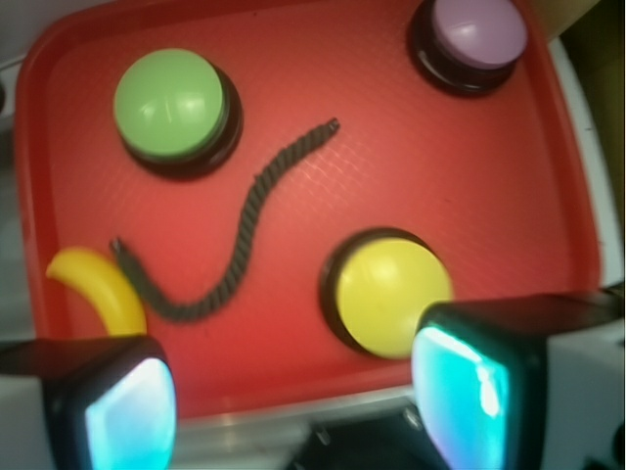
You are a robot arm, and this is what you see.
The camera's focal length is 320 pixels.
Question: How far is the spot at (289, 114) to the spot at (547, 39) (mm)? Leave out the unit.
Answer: 219

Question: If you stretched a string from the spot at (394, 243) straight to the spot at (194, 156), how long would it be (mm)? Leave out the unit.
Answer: 139

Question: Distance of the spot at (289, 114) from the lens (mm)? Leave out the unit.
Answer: 235

